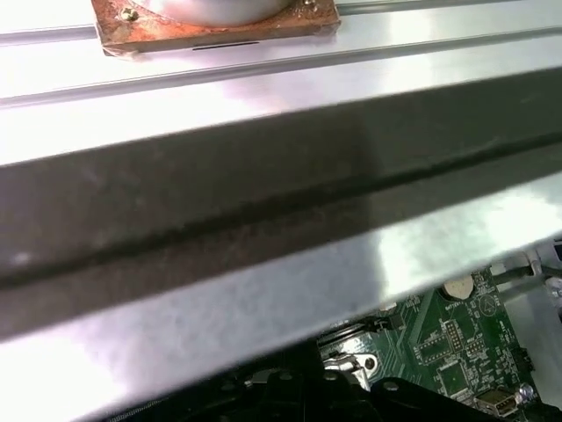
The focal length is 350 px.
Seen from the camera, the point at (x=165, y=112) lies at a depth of 21 cm.
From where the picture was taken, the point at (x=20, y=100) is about 19 cm away.
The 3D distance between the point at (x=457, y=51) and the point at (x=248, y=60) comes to 17 cm.
